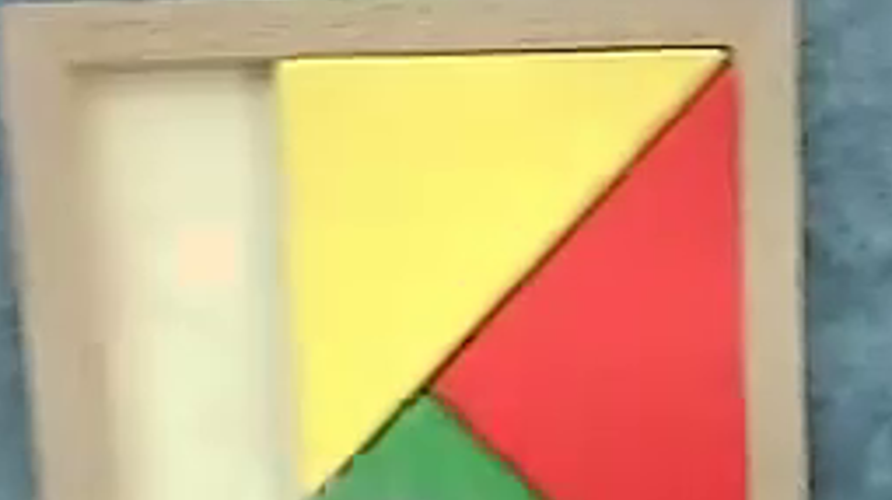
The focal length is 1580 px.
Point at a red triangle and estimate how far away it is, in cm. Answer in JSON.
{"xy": [599, 379], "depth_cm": 24.8}
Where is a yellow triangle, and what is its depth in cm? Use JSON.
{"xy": [439, 169], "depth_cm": 24.6}
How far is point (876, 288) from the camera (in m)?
0.254
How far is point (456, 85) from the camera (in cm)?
24.5
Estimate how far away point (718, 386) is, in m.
0.248
